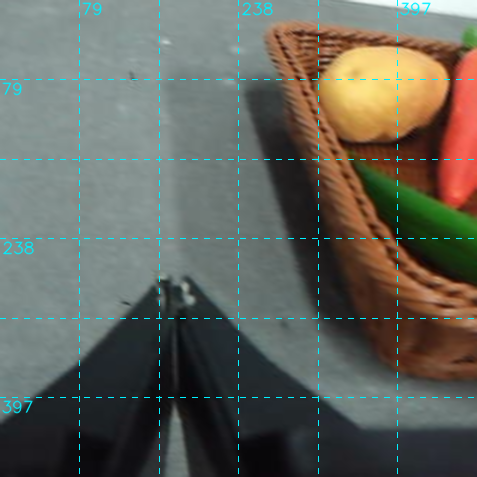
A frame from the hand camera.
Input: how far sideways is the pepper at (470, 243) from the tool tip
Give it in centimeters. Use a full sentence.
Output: Compared with the fingertips, the pepper at (470, 243) sits off to the side by 14.0 cm to the right.
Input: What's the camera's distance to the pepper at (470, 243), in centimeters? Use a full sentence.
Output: The pepper at (470, 243) is at a depth of 32.3 cm.
